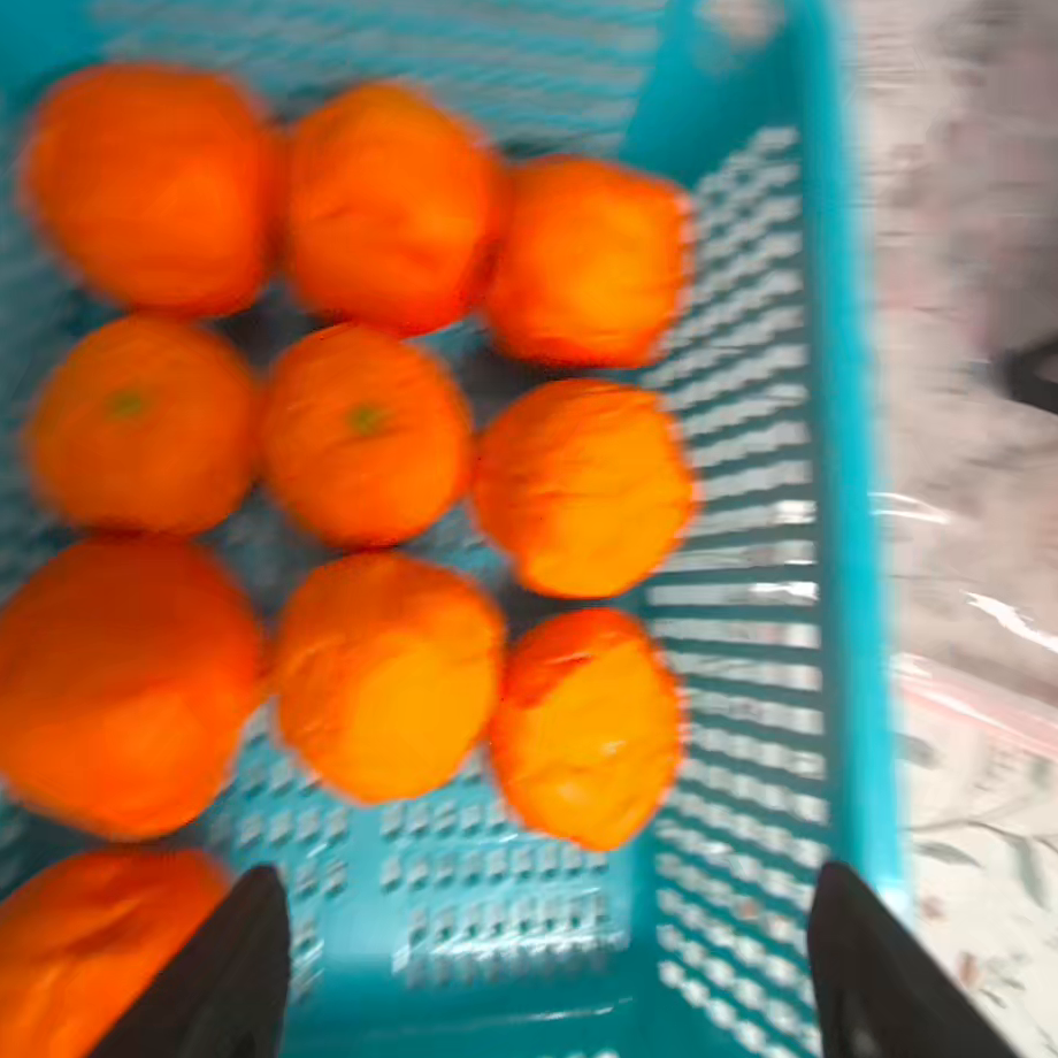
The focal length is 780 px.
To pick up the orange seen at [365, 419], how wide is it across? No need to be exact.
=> 6 cm
